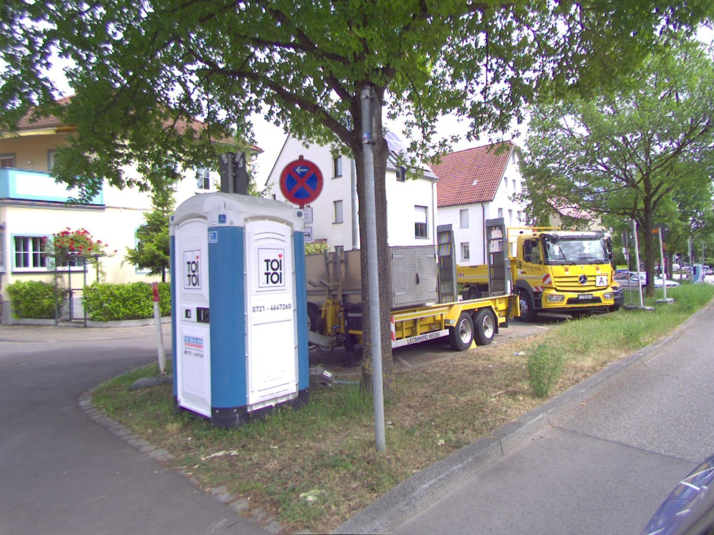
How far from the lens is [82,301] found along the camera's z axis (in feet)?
45.1

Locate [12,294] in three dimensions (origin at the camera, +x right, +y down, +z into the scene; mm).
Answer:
(-11409, 851, 14205)

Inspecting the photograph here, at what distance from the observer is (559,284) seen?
12983 millimetres

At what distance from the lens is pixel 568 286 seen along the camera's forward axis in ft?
42.6

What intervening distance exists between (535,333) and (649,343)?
88.8 inches

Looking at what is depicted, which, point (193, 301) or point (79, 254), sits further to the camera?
point (79, 254)

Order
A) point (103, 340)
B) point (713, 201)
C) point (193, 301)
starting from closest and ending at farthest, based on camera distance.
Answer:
1. point (193, 301)
2. point (103, 340)
3. point (713, 201)

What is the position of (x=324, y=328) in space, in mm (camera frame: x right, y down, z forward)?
(-617, 1111, 8421)

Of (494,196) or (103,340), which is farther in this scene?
(494,196)

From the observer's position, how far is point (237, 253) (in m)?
4.17

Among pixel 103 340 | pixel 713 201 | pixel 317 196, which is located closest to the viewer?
pixel 317 196

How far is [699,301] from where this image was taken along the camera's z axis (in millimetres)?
14991

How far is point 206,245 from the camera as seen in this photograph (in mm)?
4297

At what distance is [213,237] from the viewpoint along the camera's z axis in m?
4.20

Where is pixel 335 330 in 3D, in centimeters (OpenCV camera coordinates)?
(-39, 109, 791)

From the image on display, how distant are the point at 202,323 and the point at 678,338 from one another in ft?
31.2

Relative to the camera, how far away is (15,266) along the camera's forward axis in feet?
47.6

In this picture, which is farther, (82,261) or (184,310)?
(82,261)

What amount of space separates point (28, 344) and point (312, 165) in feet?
32.2

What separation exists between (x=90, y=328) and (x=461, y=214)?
108ft

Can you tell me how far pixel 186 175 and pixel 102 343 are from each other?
5987 mm

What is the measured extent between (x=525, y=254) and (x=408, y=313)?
317 inches

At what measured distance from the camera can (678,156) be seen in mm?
18476
